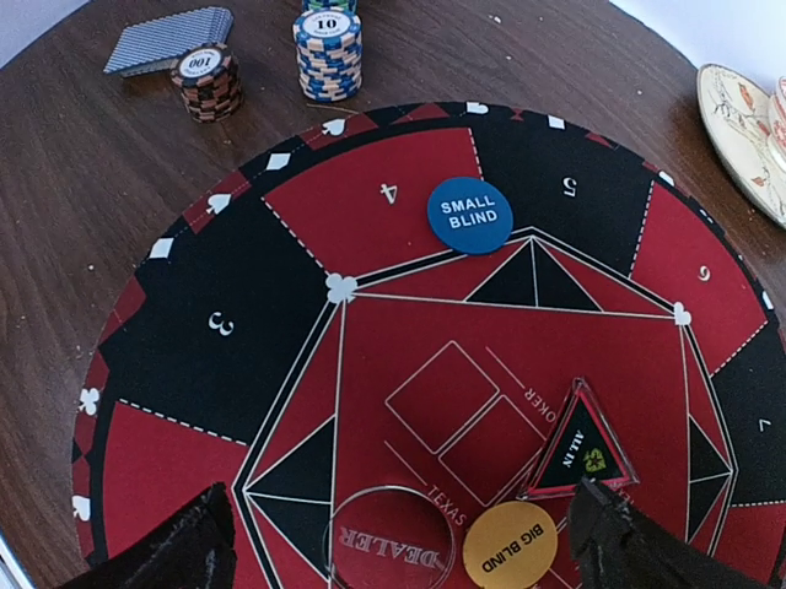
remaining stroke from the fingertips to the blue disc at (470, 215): 15.9cm
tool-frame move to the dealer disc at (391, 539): left by 0.6cm, down by 8.7cm and forward by 4.7cm
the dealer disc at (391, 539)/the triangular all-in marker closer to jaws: the dealer disc
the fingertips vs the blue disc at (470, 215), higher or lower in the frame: lower
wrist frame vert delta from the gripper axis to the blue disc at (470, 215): up by 3.5cm
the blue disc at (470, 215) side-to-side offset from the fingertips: right by 3.7cm
